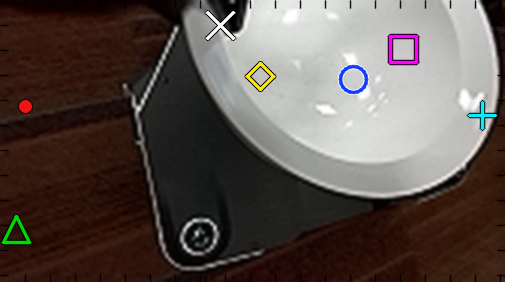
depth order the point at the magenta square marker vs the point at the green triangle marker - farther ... The point at the green triangle marker.
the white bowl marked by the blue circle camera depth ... 16.0 cm.
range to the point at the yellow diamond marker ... 14.5 cm.
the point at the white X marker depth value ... 11.9 cm.
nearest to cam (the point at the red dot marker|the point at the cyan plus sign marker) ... The point at the cyan plus sign marker.
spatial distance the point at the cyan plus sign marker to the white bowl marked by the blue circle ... 7.3 cm.
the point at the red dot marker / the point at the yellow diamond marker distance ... 66.2 cm.
